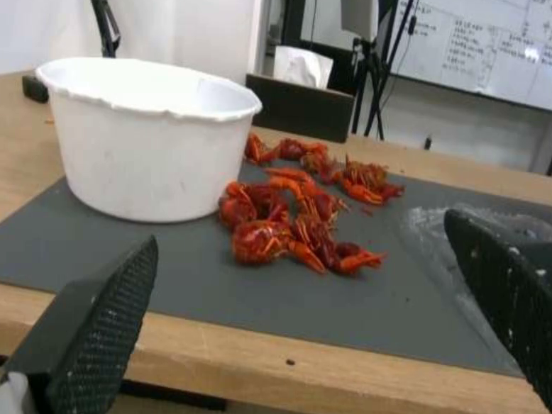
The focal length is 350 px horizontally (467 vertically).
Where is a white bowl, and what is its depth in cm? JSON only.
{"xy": [153, 134], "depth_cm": 29.5}
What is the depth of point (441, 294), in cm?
32.5
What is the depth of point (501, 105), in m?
2.92
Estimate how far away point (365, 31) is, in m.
1.30
